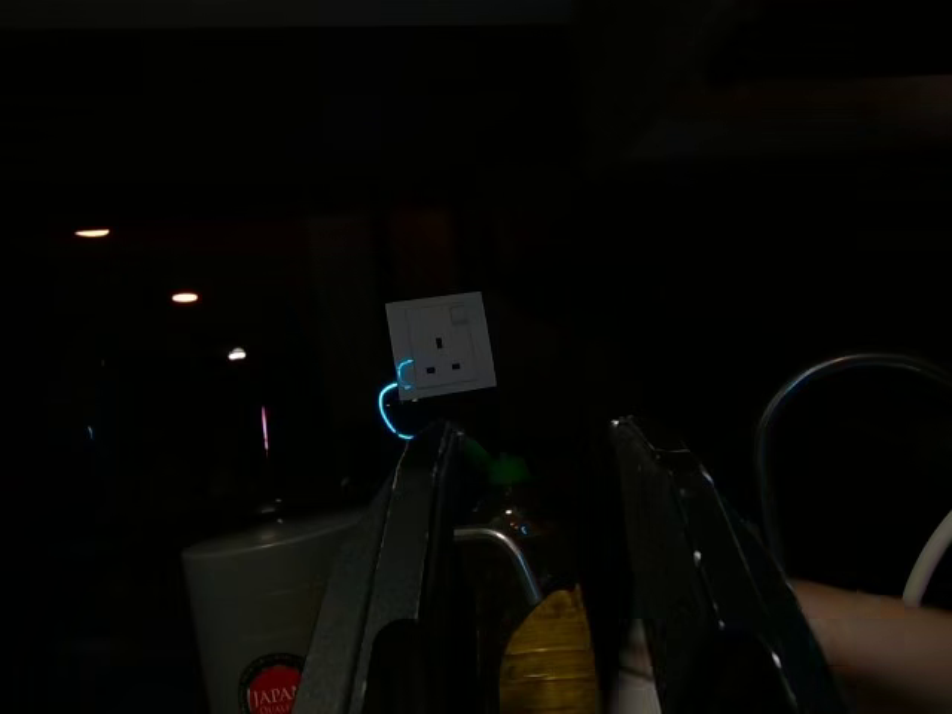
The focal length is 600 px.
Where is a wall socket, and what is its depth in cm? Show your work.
Pixel: (438, 333)
Edge pixels: (433, 298), (448, 393)
Span in the image = sqrt((448 - 433)^2 + (393 - 298)^2) = 96 px
Actual span ≈ 8.4 cm
Depth = focal length * actual span / span in the image = 600 * 8.4 / 96 = 52.5 cm
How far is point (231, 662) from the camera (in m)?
0.341
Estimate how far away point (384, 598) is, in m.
0.068
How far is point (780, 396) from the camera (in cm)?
47.4
